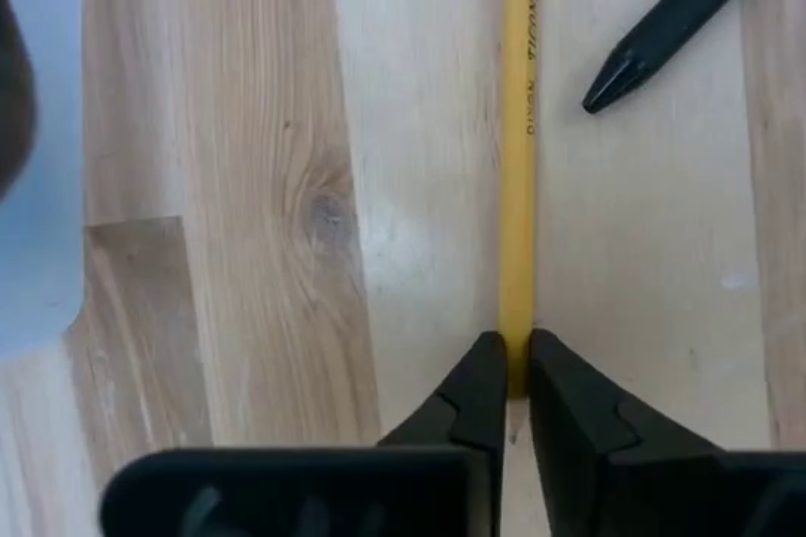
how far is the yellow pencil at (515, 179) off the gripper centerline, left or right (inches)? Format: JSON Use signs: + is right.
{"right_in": -0.1}
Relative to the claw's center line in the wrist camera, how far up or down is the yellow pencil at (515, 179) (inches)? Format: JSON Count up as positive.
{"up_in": 1.6}
